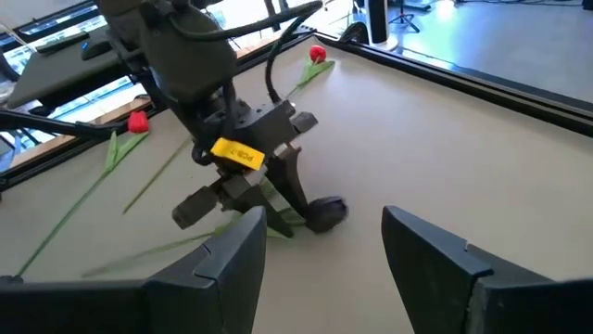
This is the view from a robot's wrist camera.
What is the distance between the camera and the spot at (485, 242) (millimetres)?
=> 272 millimetres.
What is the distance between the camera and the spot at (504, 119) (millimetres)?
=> 376 millimetres.
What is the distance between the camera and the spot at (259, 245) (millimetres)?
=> 89 millimetres.
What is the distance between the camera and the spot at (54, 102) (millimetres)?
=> 829 millimetres.
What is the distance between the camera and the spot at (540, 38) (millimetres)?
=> 2093 millimetres.
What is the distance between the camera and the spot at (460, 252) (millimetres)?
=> 71 millimetres.
